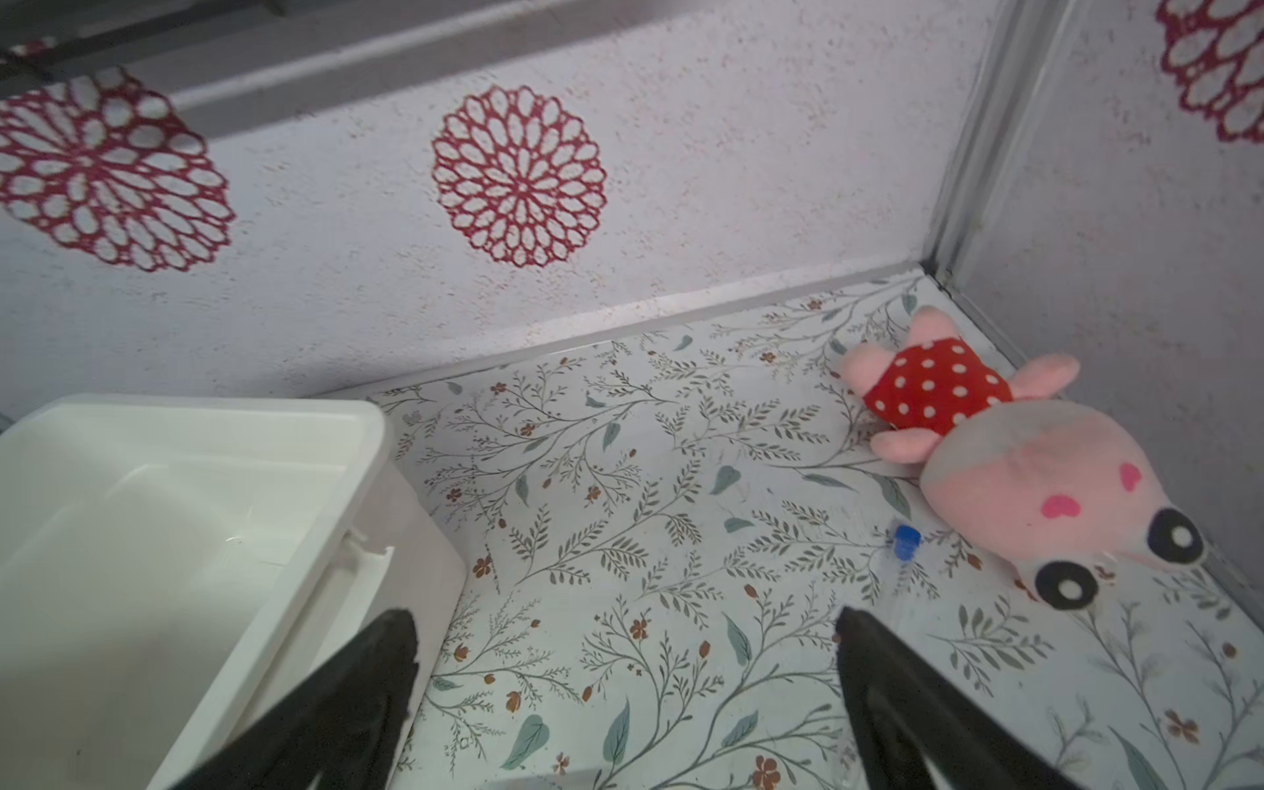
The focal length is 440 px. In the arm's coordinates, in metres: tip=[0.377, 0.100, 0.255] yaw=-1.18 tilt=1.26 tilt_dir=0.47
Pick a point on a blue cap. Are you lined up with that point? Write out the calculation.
Blue cap: pixel (906, 544)
Going straight down, the gripper lands at: (715, 772)
Offset right in the image ≈ 0.151 m
Offset up in the image ≈ 0.111 m
Image right, in the arm's axes = (cos(yaw), sin(yaw)) = (cos(-1.18), sin(-1.18)) = (0.381, -0.925)
Image up, in the arm's axes = (-sin(yaw), cos(yaw)) = (0.925, 0.381)
Move = offset right · image right + offset up · image up = 0.151 · (0.381, -0.925) + 0.111 · (0.925, 0.381) = (0.160, -0.097) m
Goal = tip + move = (0.377, 0.100) + (0.160, -0.097) = (0.537, 0.003) m
Length of the move = √(0.160² + (-0.097)²) = 0.187 m
Lined up (within 0.02 m)? 0.187 ≥ 0.02, so no
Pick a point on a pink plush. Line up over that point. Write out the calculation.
Pink plush: pixel (1037, 478)
Going straight down, the gripper lands at: (715, 772)
Offset right in the image ≈ 0.209 m
Offset up in the image ≈ 0.112 m
Image right, in the arm's axes = (cos(yaw), sin(yaw)) = (cos(-1.18), sin(-1.18)) = (0.381, -0.925)
Image up, in the arm's axes = (-sin(yaw), cos(yaw)) = (0.925, 0.381)
Move = offset right · image right + offset up · image up = 0.209 · (0.381, -0.925) + 0.112 · (0.925, 0.381) = (0.183, -0.151) m
Goal = tip + move = (0.377, 0.100) + (0.183, -0.151) = (0.560, -0.051) m
Length of the move = √(0.183² + (-0.151)²) = 0.237 m
Lined up before moving (within 0.02 m)? 0.237 ≥ 0.02, so no
